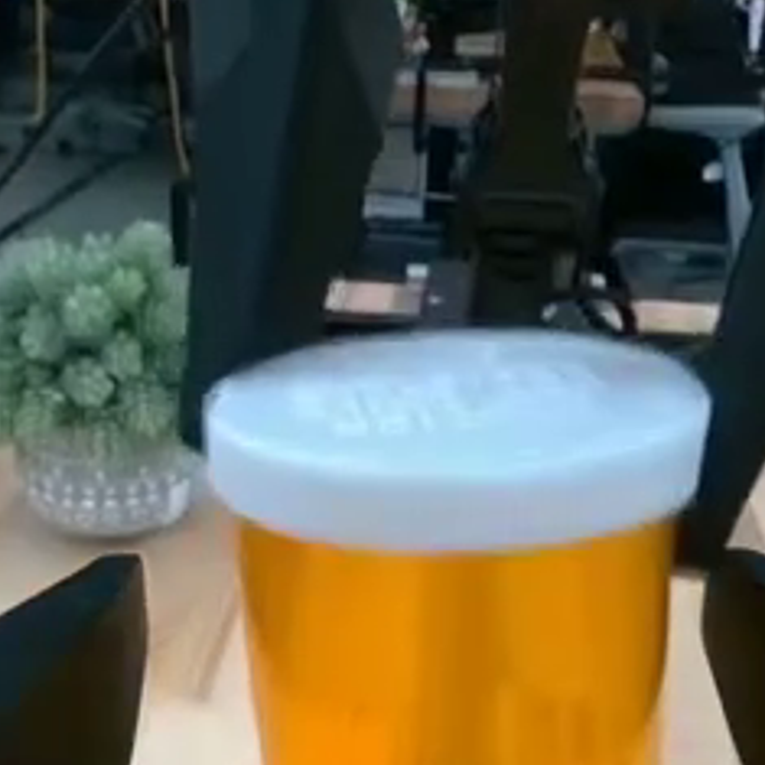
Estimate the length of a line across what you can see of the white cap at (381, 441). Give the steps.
True size ~ 4.2 cm
Opposite edges: (206, 441), (701, 441)
Size in the image = 701 - 206 = 495 px
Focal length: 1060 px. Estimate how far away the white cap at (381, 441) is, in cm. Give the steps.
Depth = focal length * true size / size in the image = 1060 * 4.2 / 495 = 9.0 cm
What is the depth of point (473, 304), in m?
0.694
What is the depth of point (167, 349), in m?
0.470
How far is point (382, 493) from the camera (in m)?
0.079
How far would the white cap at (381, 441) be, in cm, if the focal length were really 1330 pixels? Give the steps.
Depth = focal length * true size / size in the image = 1330 * 4.2 / 495 = 11.3 cm
